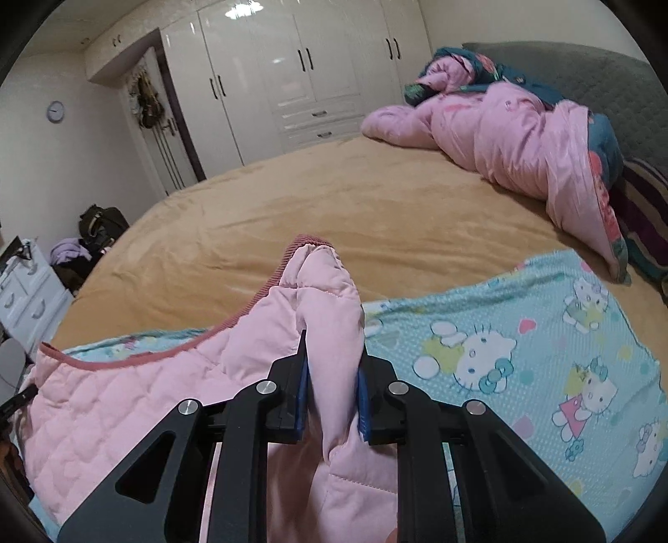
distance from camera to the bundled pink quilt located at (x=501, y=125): 418 millimetres
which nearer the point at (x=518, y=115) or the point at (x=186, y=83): the point at (x=518, y=115)
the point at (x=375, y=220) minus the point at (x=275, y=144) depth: -1550 millimetres
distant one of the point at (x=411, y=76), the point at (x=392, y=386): the point at (x=411, y=76)
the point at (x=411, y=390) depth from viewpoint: 71 millimetres
